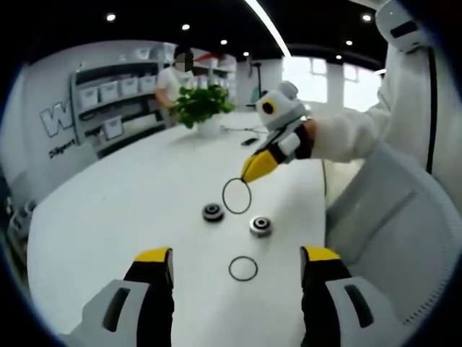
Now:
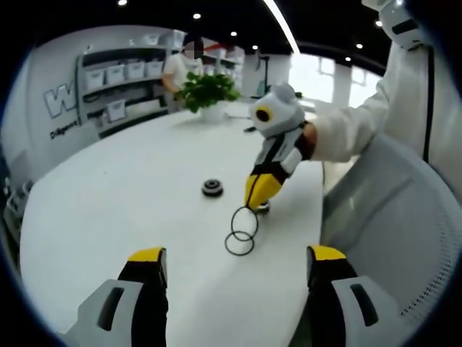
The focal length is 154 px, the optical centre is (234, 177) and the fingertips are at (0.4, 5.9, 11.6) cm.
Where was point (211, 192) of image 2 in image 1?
[212, 218]
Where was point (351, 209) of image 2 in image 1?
[355, 222]
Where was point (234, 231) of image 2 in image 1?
[238, 257]
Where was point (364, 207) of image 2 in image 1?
[367, 221]
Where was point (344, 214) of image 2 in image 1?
[347, 226]
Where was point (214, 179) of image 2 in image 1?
[214, 203]
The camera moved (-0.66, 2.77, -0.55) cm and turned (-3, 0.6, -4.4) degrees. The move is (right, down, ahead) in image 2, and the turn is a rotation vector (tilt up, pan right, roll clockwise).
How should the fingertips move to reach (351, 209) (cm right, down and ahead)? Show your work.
Same point in image 1: (355, 222)
Lens distortion: too large to triangulate
Depth by eye ≈ 21.5 cm
Right of the camera ≈ 21.3 cm
Down from the camera ≈ 5.7 cm
Offset = (right, down, depth) - fingertips = (21.3, 5.7, 21.5) - (0.4, 5.9, 11.6) = (20.9, -0.2, 9.9) cm
Between the fingers? no
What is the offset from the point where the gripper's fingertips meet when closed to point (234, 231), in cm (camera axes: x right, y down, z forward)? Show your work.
Same point in image 1: (238, 257)
Lens distortion: too large to triangulate
Depth by eye ≈ 23.2 cm
Right of the camera ≈ 0.1 cm
Down from the camera ≈ 8.5 cm
Offset = (right, down, depth) - fingertips = (0.1, 8.5, 23.2) - (0.4, 5.9, 11.6) = (-0.3, 2.6, 11.6) cm
Between the fingers? no
